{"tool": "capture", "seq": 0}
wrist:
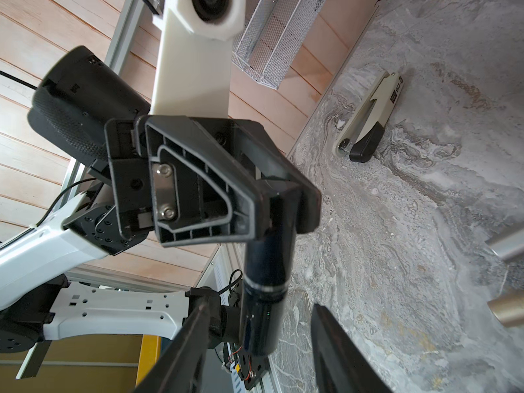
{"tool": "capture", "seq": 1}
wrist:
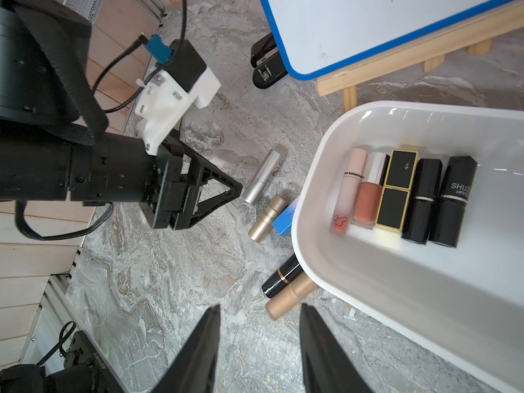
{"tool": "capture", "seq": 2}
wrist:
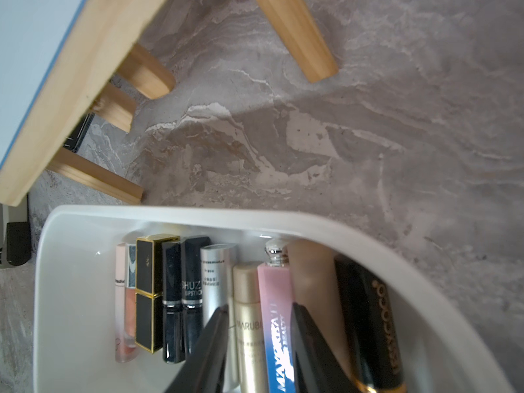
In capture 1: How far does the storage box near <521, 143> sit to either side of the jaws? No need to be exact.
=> 19 cm right
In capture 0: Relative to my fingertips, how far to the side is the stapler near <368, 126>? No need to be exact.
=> 17 cm right
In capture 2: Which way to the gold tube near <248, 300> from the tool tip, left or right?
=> left
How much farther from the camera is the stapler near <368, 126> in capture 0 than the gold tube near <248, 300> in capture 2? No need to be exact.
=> 25 cm
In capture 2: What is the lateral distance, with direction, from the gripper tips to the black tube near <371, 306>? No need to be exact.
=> 4 cm right
